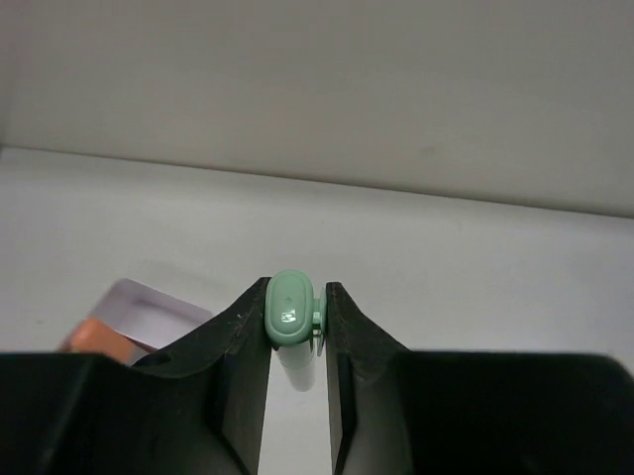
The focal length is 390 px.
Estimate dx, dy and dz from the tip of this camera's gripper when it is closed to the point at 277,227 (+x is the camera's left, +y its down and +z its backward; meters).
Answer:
(0.037, -0.037, -0.325)

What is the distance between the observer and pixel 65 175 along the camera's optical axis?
44.4 centimetres

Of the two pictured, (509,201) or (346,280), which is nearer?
(346,280)

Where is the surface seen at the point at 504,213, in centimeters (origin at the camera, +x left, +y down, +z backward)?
(-27.8, -4.4, -55.8)

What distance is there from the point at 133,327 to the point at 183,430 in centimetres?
38.0

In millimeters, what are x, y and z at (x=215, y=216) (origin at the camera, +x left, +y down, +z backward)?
(117, -33, -463)

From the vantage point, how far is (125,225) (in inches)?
17.19

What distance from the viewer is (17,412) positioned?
31 mm

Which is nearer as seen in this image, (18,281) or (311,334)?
(311,334)

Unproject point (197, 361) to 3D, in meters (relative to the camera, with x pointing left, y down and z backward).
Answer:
(0.021, 0.022, -0.072)

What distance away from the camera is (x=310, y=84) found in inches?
14.28

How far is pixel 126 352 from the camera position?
0.301 meters

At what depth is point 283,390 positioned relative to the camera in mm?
399

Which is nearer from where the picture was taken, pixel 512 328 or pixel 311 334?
pixel 311 334

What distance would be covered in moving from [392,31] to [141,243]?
0.332 meters

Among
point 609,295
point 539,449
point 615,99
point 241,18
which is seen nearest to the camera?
point 539,449

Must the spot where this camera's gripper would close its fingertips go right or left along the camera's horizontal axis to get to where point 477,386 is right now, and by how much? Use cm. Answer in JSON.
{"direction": "right", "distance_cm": 1.9}

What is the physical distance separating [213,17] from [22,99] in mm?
221

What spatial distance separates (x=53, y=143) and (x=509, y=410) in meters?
0.525

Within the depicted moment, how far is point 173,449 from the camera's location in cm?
5.6

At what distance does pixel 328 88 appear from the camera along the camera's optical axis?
14.44 inches

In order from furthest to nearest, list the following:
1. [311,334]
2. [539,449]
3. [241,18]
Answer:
[241,18] → [311,334] → [539,449]

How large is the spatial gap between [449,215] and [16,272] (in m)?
0.518

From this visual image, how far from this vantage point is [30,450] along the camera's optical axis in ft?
0.097

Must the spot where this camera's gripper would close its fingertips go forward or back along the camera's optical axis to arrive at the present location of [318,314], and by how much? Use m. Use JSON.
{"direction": "back", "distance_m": 0.023}

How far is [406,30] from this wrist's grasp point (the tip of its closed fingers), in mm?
263

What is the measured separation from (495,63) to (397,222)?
222mm
